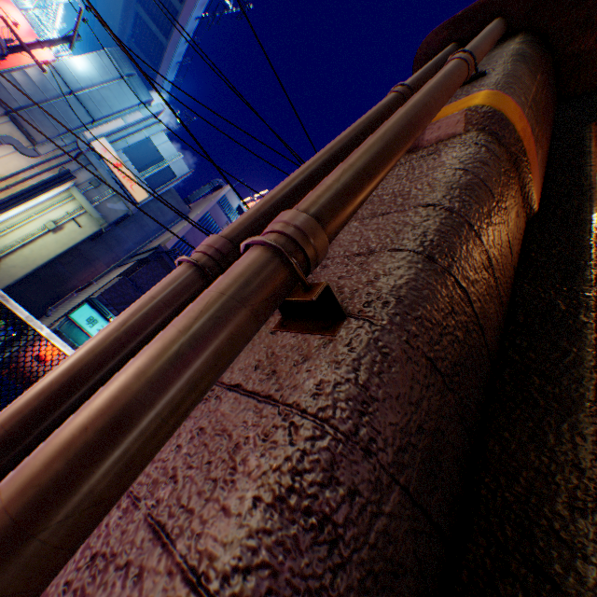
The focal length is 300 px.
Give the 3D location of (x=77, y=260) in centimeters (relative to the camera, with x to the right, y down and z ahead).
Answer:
(-1083, -185, 1465)

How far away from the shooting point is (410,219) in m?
1.43

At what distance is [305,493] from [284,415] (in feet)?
0.67

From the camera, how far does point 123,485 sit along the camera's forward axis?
0.63m

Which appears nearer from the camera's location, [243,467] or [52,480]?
[52,480]

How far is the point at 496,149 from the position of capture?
1916mm

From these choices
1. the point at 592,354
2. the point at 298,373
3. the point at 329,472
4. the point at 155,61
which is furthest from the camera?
the point at 155,61

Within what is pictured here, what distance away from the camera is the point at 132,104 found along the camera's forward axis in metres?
13.8

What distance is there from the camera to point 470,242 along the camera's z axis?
1.40 metres

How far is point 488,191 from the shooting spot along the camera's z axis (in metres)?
1.66

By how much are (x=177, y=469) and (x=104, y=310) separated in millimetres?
12644

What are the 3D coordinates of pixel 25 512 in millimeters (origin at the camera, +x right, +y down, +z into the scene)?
(-484, 380, 530)

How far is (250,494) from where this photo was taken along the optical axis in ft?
2.37

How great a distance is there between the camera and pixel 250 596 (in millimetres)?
594

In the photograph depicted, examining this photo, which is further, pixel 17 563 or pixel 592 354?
pixel 592 354

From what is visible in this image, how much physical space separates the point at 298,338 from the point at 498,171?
1.69 meters

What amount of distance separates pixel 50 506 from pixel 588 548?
1443mm

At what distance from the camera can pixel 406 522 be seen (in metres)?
0.82

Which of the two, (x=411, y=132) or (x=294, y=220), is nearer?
(x=294, y=220)

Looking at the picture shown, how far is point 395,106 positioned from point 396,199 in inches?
59.7

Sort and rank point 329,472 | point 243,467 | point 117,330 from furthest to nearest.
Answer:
point 117,330
point 243,467
point 329,472

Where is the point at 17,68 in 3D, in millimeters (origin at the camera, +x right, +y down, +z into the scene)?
(-10533, -8612, 11180)

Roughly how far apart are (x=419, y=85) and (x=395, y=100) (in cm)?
64
